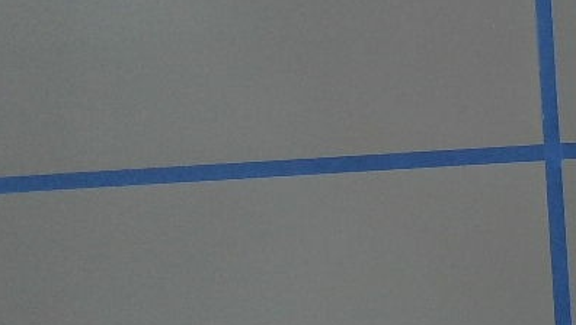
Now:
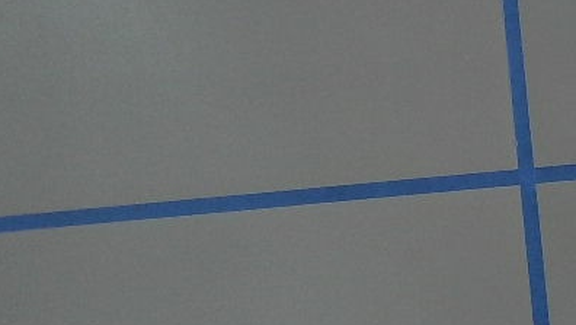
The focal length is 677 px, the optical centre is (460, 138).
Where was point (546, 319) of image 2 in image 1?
[567, 299]
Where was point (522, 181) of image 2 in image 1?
[548, 156]
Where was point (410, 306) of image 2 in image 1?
[428, 281]
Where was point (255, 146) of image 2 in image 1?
[272, 112]
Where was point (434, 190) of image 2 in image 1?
[456, 163]
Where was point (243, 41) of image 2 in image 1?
[262, 2]
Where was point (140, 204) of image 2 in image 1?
[152, 168]
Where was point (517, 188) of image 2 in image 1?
[541, 164]
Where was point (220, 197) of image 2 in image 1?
[235, 163]
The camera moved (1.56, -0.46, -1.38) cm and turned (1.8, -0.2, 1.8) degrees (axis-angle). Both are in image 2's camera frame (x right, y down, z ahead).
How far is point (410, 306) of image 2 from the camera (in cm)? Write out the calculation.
Match in image 1: (428, 281)
Lens distortion: small
Without the rotation = (428, 281) rotated by (-1.8, 0.2, -1.8) degrees = (435, 304)
Parallax in x = 435 − 410 = 25 px
Pixels from centre = 435 − 460 = -25 px
Depth = (focal length × move right − pixels from centre × move ahead) ÷ parallax = (677 × 1.56 − (-25) × (-1.38)) ÷ 25 = (1056.12 − 34.5) ÷ 25 = 1021.62 ÷ 25 = 40.9 cm
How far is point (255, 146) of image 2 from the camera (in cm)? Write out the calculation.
Match in image 1: (272, 112)
Lens distortion: small
Without the rotation = (272, 112) rotated by (-1.8, 0.2, -1.8) degrees = (274, 139)
Parallax in x = 274 − 255 = 19 px
Pixels from centre = 274 − 460 = -186 px
Depth = (focal length × move right − pixels from centre × move ahead) ÷ parallax = (677 × 1.56 − (-186) × (-1.38)) ÷ 19 = (1056.12 − 256.68) ÷ 19 = 799.44 ÷ 19 = 42.1 cm
